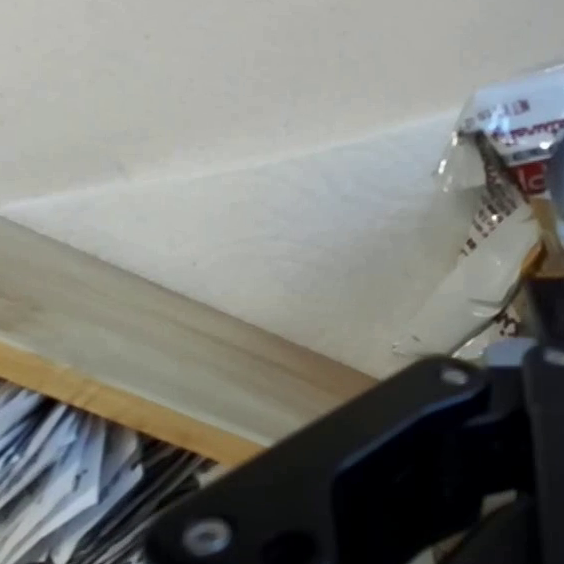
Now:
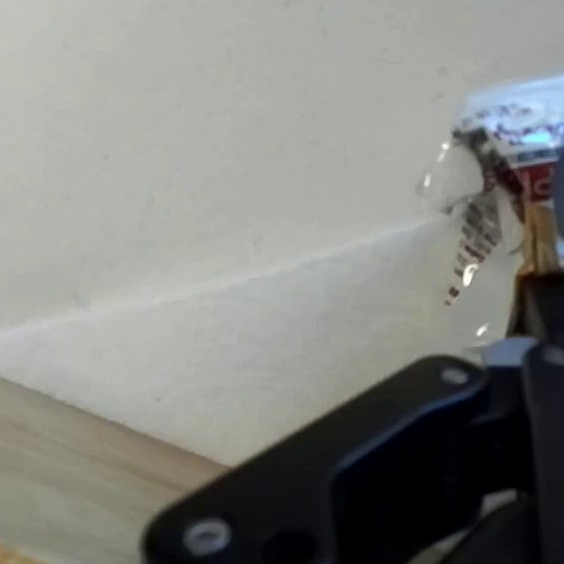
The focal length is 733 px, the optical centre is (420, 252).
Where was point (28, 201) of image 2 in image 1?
[75, 74]
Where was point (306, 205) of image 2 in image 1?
[336, 93]
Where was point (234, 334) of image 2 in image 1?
[265, 209]
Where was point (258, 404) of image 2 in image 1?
[284, 273]
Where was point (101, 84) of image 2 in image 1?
out of view
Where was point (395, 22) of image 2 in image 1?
out of view
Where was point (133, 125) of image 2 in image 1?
[175, 6]
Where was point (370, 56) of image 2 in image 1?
out of view
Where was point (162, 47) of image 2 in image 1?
out of view
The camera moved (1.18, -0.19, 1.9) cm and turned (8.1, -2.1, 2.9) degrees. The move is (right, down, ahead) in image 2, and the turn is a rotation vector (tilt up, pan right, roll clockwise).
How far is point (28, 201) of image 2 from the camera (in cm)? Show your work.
In image 1: (75, 74)
Lens distortion: small
Without the rotation = (75, 74) rotated by (-8.1, 2.1, -2.9) degrees = (109, 199)
Parallax in x = 109 - 28 = 81 px
Pixels from centre = 109 - 420 = -311 px
Depth = (focal length * move right - pixels from centre * move ahead) / parallax = (733 * 1.18 - (-311) * 1.9) / 81 = (864.94 - (-590.9)) / 81 = 1455.84 / 81 = 18.0 cm
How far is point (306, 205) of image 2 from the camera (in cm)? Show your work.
In image 1: (336, 93)
Lens distortion: small
Without the rotation = (336, 93) rotated by (-8.1, 2.1, -2.9) degrees = (359, 203)
Parallax in x = 359 - 306 = 53 px
Pixels from centre = 359 - 420 = -61 px
Depth = (focal length * move right - pixels from centre * move ahead) / parallax = (733 * 1.18 - (-61) * 1.9) / 53 = (864.94 - (-115.9)) / 53 = 980.84 / 53 = 18.5 cm
